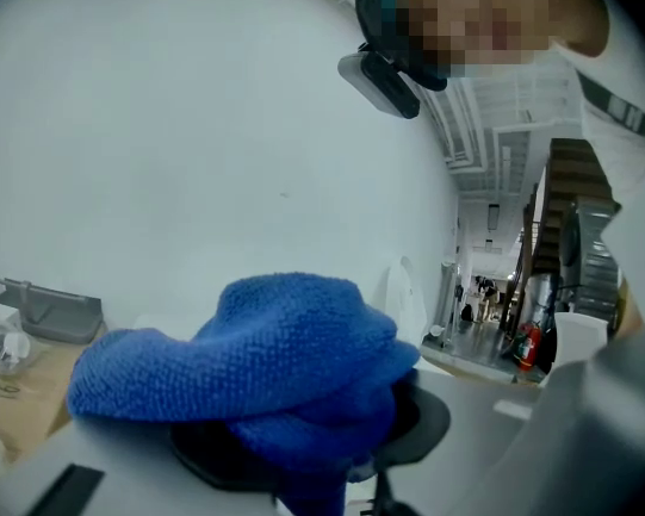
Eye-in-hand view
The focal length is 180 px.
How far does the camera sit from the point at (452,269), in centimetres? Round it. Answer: 198 centimetres.
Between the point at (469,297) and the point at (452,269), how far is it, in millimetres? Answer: 4509 millimetres.
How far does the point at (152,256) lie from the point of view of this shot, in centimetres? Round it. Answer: 30 centimetres.
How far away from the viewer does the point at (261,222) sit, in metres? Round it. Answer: 0.48 metres.
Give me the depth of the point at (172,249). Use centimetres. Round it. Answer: 33 centimetres.
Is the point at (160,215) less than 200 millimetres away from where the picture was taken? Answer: Nope.
